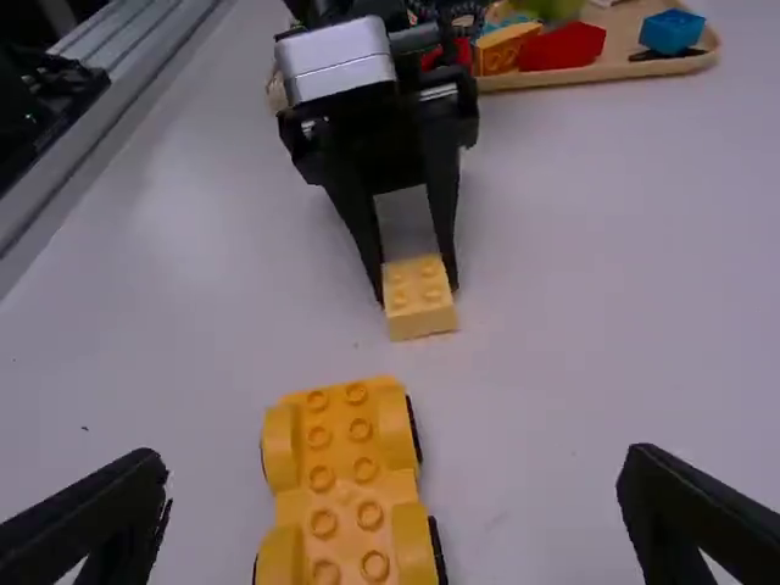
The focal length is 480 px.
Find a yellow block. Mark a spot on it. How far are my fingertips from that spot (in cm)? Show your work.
Where the fingertips would meet: pixel (394, 473), depth ≈ 9.5 cm
Yellow block: pixel (418, 295), depth ≈ 22.9 cm
Ahead = object depth − fingertip depth = 22.9 − 9.5 = 13.4 cm
Right of the fingertips ≈ 1.2 cm
Down from the fingertips ≈ -3.6 cm
Straight-line distance = √(ahead² + right² + down²) = √(13.4² + 1.2² + (-3.6)²) = 13.9 cm
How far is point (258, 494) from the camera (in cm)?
19.4
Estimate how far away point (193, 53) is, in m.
0.53
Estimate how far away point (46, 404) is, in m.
0.24
